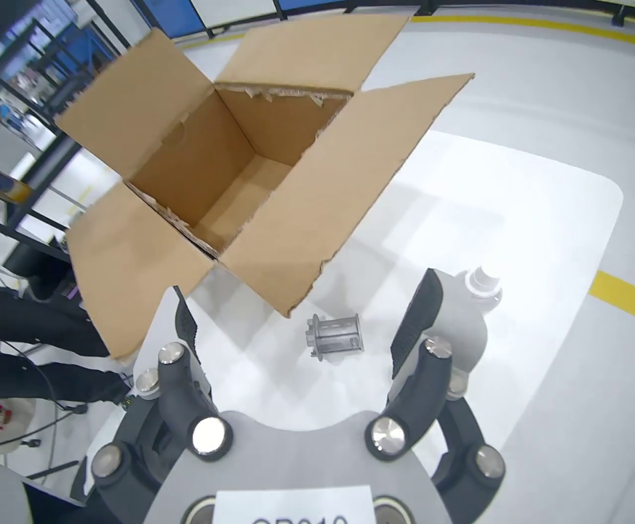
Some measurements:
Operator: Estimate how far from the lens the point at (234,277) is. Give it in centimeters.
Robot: 41.8
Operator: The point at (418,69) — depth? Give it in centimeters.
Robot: 138.5
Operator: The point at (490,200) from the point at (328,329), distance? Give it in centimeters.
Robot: 28.5
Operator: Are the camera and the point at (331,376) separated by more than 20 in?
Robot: no
